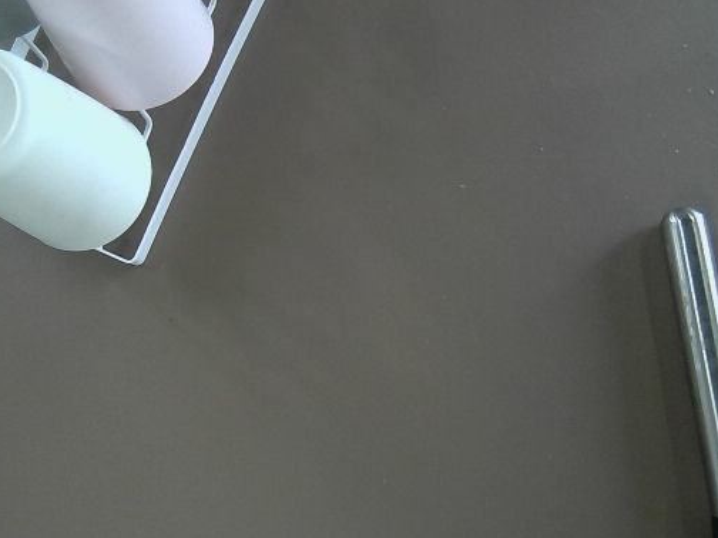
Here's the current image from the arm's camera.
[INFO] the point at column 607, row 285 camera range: 39.6cm.
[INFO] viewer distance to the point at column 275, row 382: 39.5cm.
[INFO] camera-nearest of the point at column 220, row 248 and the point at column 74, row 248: The point at column 74, row 248.
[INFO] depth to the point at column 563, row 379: 39.1cm.
